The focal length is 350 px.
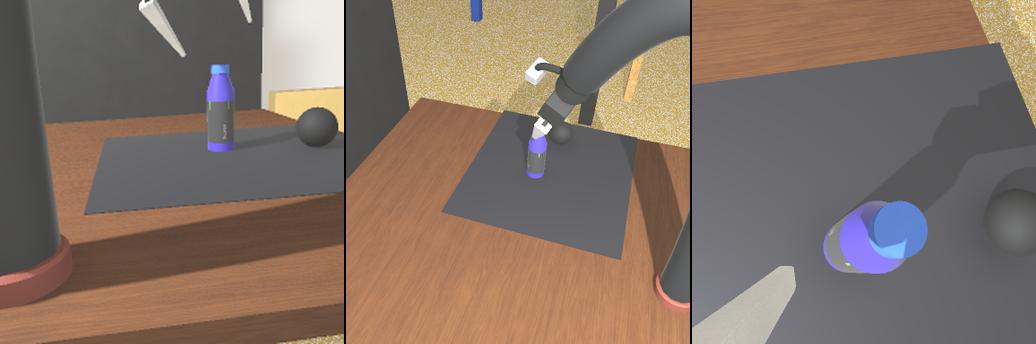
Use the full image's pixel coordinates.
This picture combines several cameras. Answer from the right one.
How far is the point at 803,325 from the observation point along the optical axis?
29.2 centimetres

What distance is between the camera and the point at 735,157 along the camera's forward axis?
0.315 metres

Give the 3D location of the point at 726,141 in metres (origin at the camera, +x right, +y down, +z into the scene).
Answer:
(-0.115, -0.026, 0.317)

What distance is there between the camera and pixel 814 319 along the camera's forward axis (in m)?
0.295

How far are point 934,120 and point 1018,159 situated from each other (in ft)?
0.363

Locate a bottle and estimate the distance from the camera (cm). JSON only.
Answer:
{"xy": [883, 232], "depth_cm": 18.1}

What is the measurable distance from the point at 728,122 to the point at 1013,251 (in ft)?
0.912

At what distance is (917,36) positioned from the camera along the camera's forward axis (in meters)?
0.395

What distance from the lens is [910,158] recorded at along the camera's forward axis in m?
0.352

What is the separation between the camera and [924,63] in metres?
0.386

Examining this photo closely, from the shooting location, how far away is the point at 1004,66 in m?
0.415

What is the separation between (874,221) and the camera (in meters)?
0.182

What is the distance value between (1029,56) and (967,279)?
1465 millimetres

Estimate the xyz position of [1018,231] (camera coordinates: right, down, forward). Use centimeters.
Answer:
(13.6, 5.3, 29.4)
